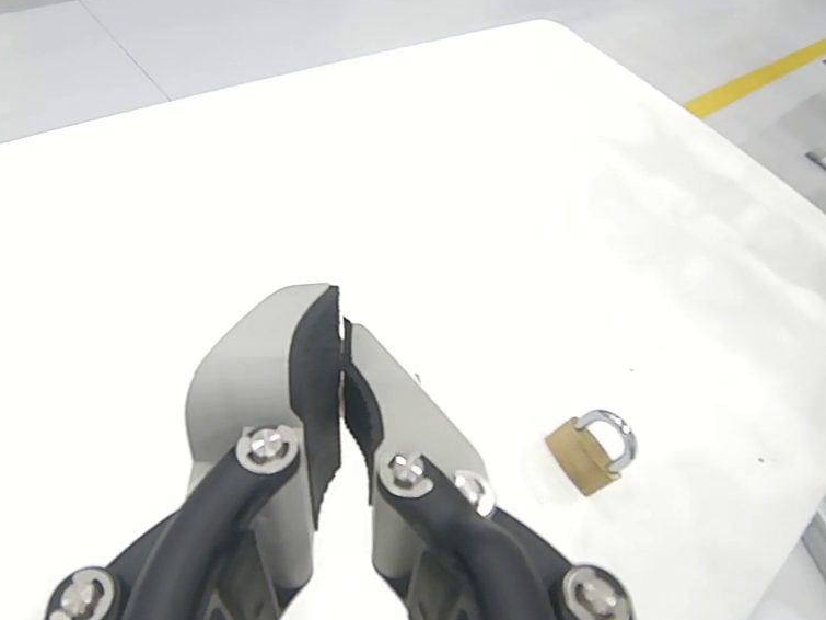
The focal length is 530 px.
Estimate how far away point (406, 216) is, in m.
0.454
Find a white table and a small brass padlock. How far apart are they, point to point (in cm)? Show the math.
White table: pixel (25, 278), depth ≈ 35.3 cm
Small brass padlock: pixel (590, 454), depth ≈ 32.3 cm
Offset in the image plane ≈ 39.0 cm
Depth offset = 35.3 - 32.3 = 3.0 cm
Total distance = √(offset in the image plane² + depth offset²) = √(39.0² + 3.0²) = 39.1 cm
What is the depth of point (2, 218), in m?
0.377
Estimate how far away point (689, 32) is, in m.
2.462
